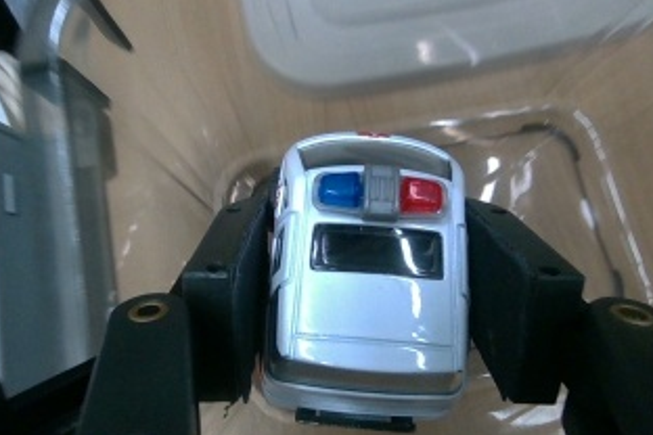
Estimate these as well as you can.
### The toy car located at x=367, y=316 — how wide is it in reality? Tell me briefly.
To fit around the toy car located at x=367, y=316, the fingers should spread 37 mm.

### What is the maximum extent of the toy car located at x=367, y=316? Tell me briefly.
End to end, the toy car located at x=367, y=316 spans about 58 mm.

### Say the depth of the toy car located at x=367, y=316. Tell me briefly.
In this image, the depth of the toy car located at x=367, y=316 is roughly 83 mm.

